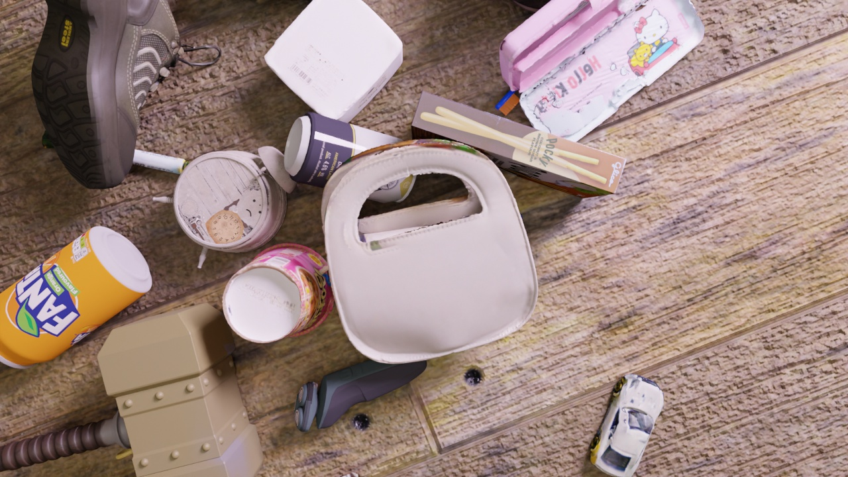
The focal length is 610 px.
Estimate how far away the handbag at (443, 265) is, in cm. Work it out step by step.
Endpoints: (426, 139), (426, 360)
Actual size ≈ 20.5 cm
Size in pixels = 360 − 139 = 221 px
Distance from the camera = focal length × actual size / size in pixels = 610 × 20.5 / 221 = 56.6 cm
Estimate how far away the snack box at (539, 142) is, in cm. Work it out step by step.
Endpoints: (414, 113), (619, 182)
Actual size ≈ 20.3 cm
Size in pixels = √((619 − 414)² + (182 − 113)²) = 216 px
Distance from the camera = focal length × actual size / size in pixels = 610 × 20.3 / 216 = 57.3 cm
